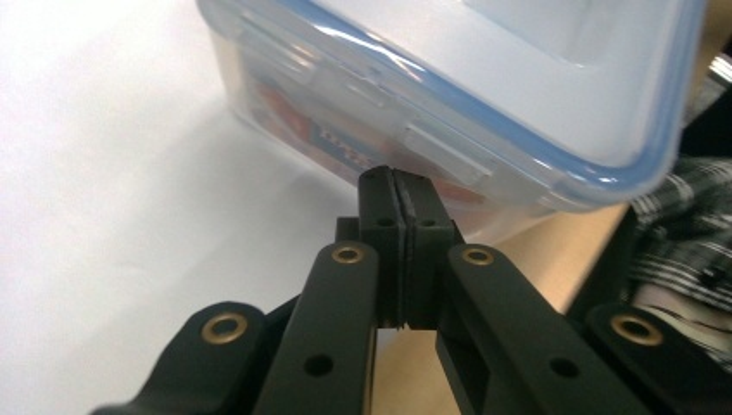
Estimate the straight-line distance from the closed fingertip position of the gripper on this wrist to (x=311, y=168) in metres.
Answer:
0.04

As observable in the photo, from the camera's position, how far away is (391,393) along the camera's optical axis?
0.383 ft

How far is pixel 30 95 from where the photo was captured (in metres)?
0.13

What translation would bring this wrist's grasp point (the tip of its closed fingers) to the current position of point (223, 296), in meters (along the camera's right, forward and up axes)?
(-0.053, 0.002, -0.025)

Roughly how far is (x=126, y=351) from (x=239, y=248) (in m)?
0.04

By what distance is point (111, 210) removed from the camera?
0.12 m

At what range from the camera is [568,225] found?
170 millimetres

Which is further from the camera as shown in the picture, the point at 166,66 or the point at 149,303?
the point at 166,66

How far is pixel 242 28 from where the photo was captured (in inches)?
3.38

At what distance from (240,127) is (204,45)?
0.132 ft

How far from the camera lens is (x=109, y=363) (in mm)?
102

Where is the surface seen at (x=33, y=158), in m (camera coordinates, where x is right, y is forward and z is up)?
(-0.106, 0.118, 0.016)

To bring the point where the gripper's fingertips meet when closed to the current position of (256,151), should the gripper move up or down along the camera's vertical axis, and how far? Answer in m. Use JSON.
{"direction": "up", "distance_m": 0.022}

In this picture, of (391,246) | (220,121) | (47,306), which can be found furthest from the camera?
(220,121)

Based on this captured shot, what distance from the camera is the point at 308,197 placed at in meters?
0.13

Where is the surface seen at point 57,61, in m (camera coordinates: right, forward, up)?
(-0.110, 0.133, 0.052)

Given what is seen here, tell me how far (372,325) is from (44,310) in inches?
3.96

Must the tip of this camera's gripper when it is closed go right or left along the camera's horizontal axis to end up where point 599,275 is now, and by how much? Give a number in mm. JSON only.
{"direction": "right", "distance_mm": 102}

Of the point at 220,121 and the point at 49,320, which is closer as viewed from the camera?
the point at 49,320

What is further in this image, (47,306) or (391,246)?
(47,306)

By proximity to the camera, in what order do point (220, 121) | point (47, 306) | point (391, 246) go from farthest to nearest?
point (220, 121) → point (47, 306) → point (391, 246)

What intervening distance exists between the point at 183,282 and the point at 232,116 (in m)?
0.06

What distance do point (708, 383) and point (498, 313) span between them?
28 mm

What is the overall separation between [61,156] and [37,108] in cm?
2.1

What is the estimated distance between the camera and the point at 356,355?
0.05 m

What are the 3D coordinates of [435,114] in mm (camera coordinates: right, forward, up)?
(15, 82, 20)

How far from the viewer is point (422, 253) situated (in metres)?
0.08
